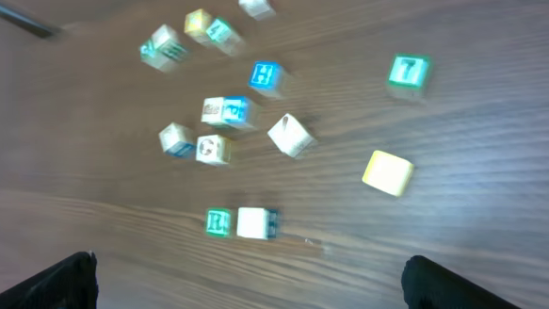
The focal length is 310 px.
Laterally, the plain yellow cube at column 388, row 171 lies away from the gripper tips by 10.7 centimetres right.
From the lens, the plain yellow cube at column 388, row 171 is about 25.2 centimetres away.
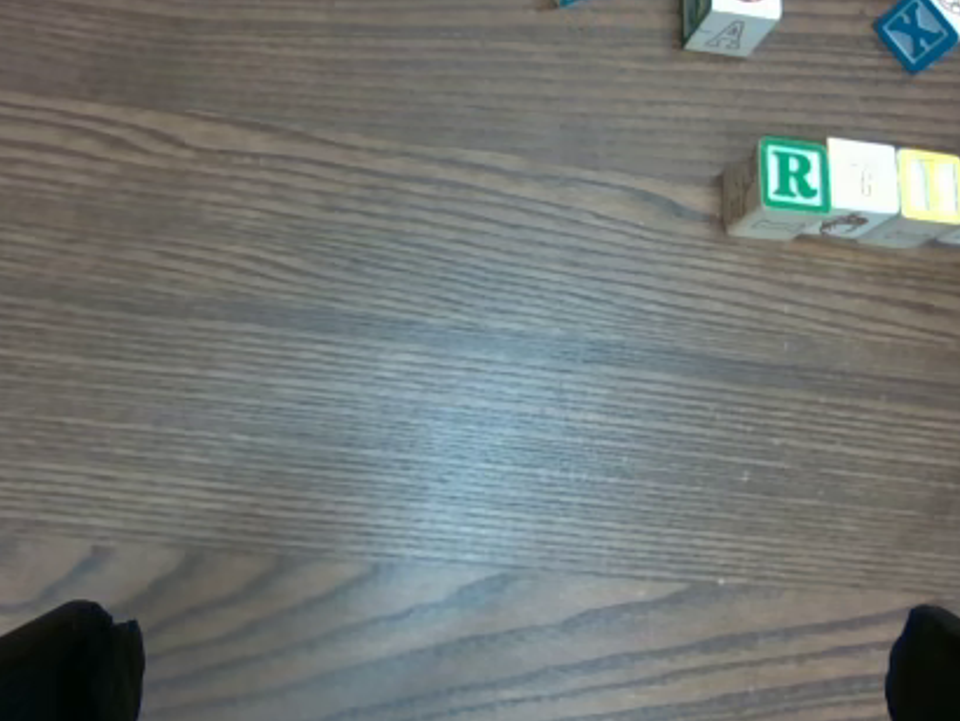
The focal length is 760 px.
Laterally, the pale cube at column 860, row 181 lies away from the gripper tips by 14.8 centimetres right.
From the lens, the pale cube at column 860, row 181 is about 30.0 centimetres away.
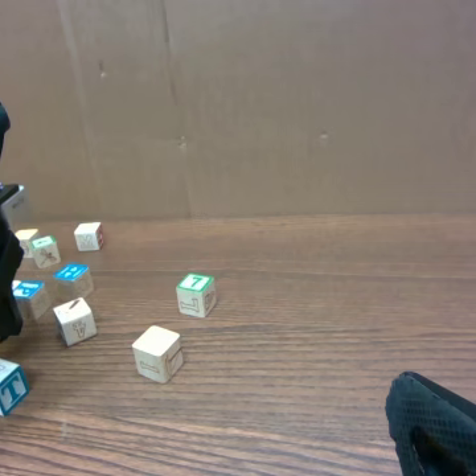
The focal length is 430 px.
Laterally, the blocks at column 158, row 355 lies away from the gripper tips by 2.2 centimetres left.
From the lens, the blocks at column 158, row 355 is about 33.9 centimetres away.
